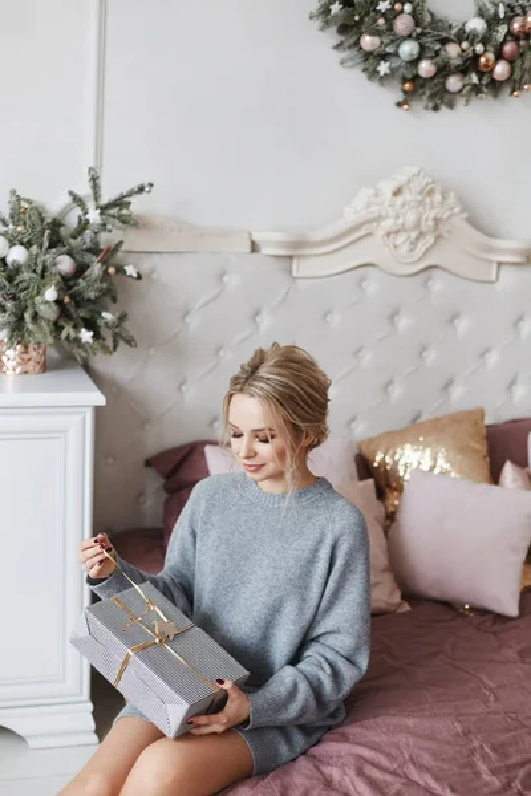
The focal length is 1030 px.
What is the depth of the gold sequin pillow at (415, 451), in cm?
265.8
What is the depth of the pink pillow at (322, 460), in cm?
254.9
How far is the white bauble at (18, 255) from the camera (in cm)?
236.1
